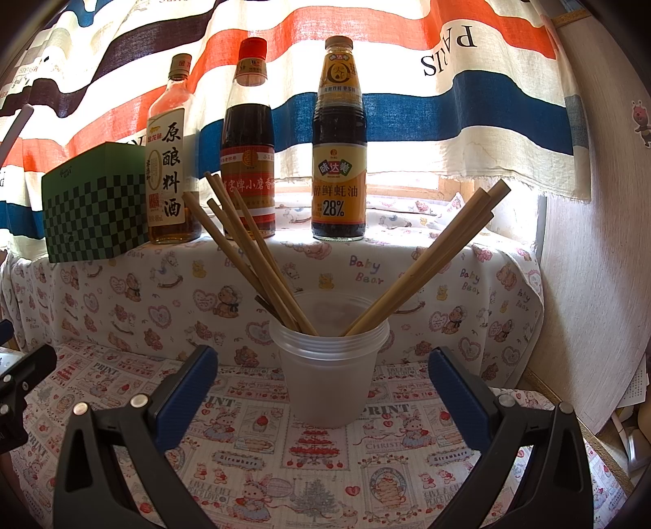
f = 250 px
From this vantage point, how far off is the spot at (197,401)? A rough figure will do.
8 centimetres.
How far is the translucent plastic cup at (330,374) from where the picture was taken? A rough figure will do.
17 centimetres.
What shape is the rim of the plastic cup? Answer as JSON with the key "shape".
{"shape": "round"}
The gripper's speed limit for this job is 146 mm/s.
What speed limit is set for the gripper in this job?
The gripper's speed limit is 146 mm/s.
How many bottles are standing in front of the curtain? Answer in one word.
Three
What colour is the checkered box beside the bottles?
The checkered box is green and black.
